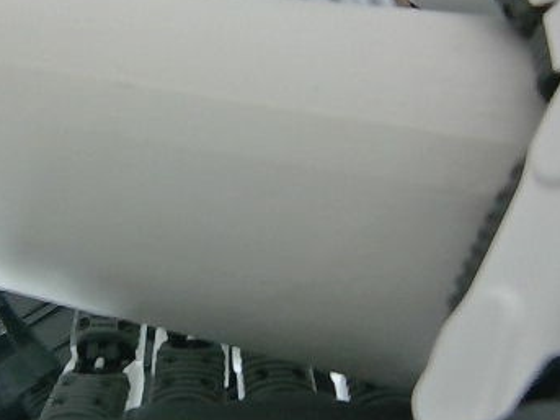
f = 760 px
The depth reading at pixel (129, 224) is 116 millimeters.
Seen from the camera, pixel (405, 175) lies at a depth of 108 millimeters.
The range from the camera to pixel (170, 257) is 118 millimeters.
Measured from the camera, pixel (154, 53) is 115 millimeters away.
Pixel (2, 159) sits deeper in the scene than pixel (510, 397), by 41 millimeters.
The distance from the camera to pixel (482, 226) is 109 millimeters.
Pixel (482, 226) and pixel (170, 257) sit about 46 millimeters from each other.
